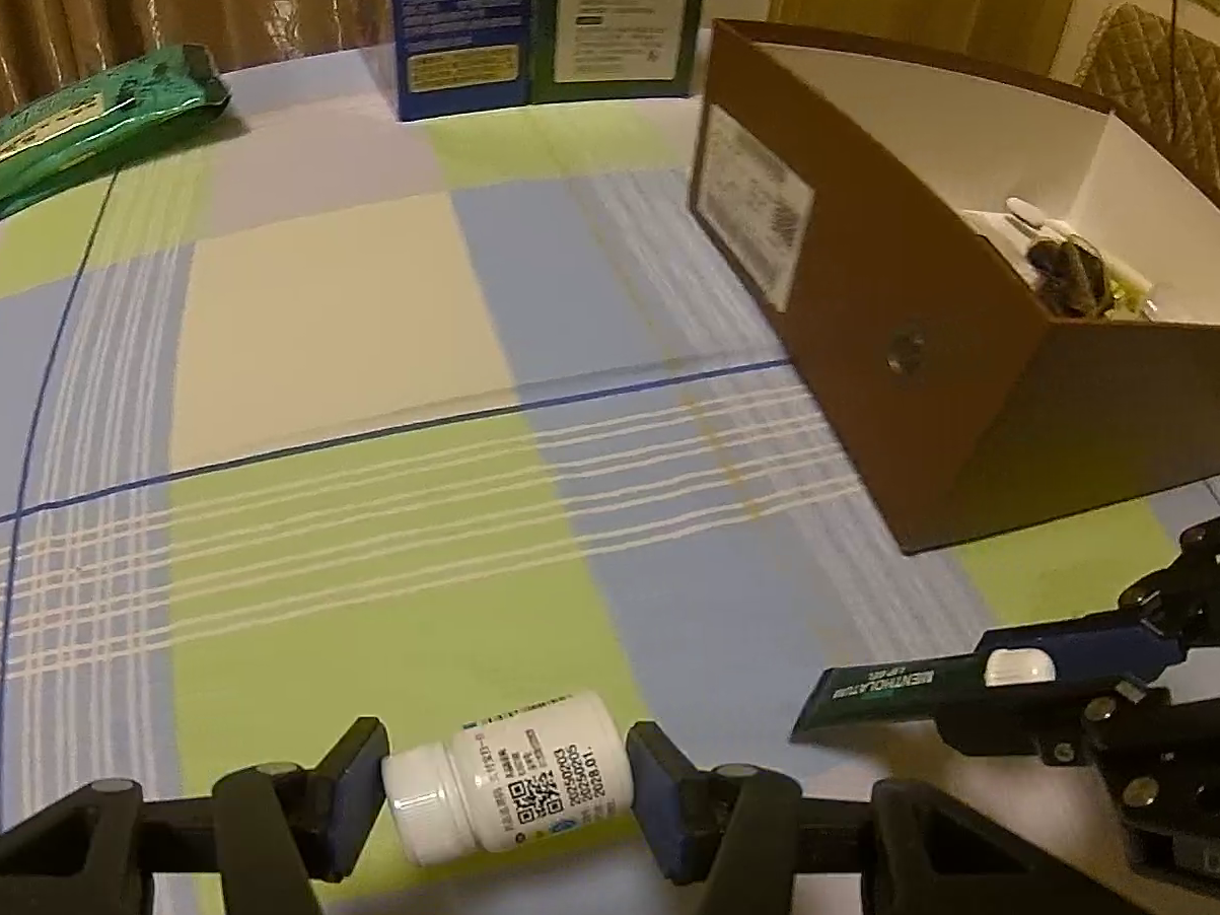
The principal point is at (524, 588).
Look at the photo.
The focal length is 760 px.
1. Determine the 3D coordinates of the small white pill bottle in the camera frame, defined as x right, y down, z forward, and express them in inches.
[0.1, 1.6, 5.3]
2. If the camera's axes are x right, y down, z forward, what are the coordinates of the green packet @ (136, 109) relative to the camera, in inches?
[-9.7, -11.6, 15.4]
